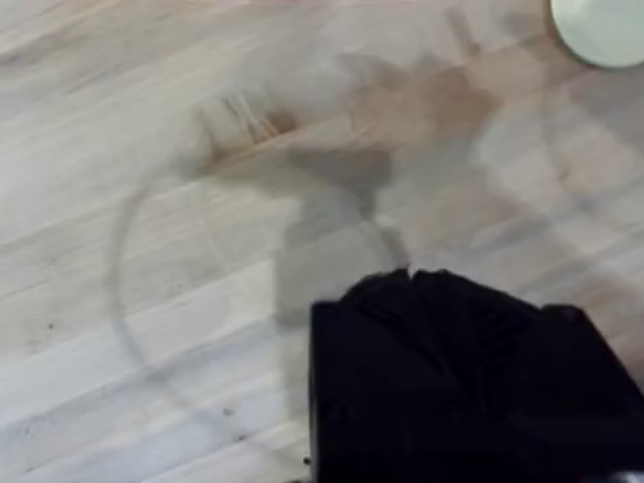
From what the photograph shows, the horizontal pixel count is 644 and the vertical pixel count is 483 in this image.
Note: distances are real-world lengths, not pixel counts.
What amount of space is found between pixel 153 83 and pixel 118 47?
0.125 feet

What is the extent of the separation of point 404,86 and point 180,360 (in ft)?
0.96

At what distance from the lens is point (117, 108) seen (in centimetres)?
38.2

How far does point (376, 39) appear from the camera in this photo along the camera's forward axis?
0.40m

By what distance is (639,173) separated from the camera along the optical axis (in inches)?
17.14

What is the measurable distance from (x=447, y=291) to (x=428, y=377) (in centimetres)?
4.8

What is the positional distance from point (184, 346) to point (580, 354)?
1.060 feet

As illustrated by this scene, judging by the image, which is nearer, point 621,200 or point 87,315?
point 87,315

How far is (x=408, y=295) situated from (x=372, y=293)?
0.01 metres

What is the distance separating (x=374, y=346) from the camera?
0.492ft

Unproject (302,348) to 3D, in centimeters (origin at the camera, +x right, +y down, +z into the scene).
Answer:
(-1.7, 9.1, 41.4)

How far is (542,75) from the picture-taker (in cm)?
41.9

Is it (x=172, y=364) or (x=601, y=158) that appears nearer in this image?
(x=172, y=364)

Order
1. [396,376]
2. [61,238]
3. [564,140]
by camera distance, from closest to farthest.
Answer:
[396,376] → [61,238] → [564,140]

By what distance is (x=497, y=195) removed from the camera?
0.42 meters

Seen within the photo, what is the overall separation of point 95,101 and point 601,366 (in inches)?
14.97

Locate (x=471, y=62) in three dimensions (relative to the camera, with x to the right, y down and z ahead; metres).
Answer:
(0.123, -0.148, 0.412)

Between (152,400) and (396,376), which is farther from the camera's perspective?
(152,400)

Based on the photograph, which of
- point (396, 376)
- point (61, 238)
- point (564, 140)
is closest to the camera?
point (396, 376)

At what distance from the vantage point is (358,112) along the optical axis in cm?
40.4

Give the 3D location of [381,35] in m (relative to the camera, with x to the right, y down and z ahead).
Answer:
(0.048, -0.167, 0.402)

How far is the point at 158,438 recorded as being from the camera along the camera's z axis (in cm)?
40.7

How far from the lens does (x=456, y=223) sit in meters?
0.42
